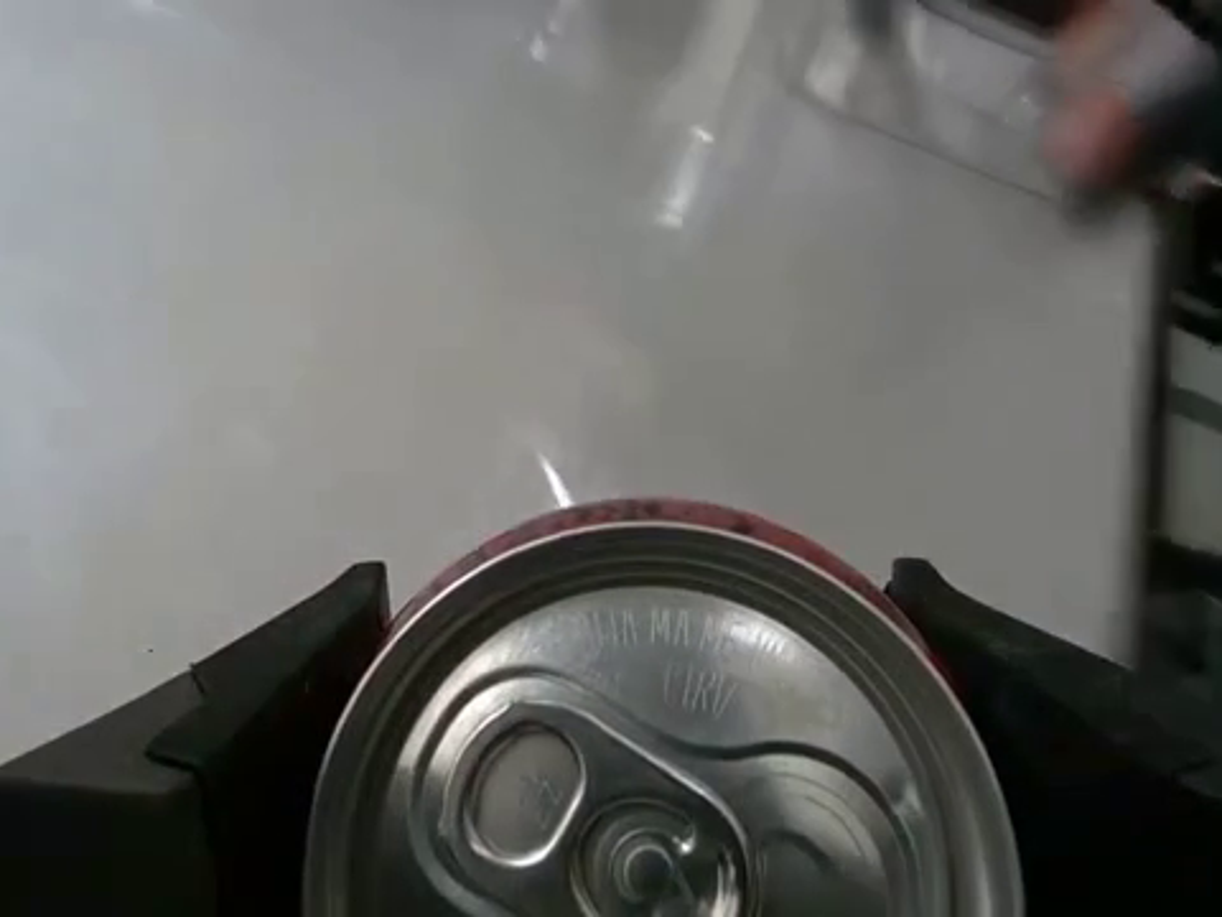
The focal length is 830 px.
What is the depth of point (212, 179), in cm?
40.6
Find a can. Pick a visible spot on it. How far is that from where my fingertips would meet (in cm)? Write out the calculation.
Where the fingertips would meet: at (642, 610), depth ≈ 11.0 cm
Can: at (653, 734), depth ≈ 6.8 cm
Ahead = object depth − fingertip depth = 6.8 − 11.0 = -4.2 cm
Right of the fingertips ≈ -0.3 cm
Down from the fingertips ≈ 0.3 cm
Straight-line distance = √(ahead² + right² + down²) = √((-4.2)² + (-0.3)² + 0.3²) = 4.2 cm
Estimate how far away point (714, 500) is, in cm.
38.7
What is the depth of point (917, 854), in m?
0.066
